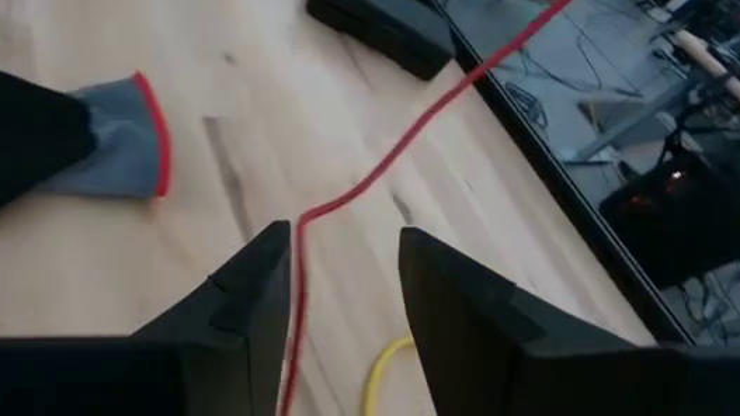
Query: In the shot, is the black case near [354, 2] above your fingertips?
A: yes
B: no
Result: A
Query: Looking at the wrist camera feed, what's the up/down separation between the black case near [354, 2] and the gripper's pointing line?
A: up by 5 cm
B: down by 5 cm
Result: A
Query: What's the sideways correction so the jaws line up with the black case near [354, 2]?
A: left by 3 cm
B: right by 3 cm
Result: B
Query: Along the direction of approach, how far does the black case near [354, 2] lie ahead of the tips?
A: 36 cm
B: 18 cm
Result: A
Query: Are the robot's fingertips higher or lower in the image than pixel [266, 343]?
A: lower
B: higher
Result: B
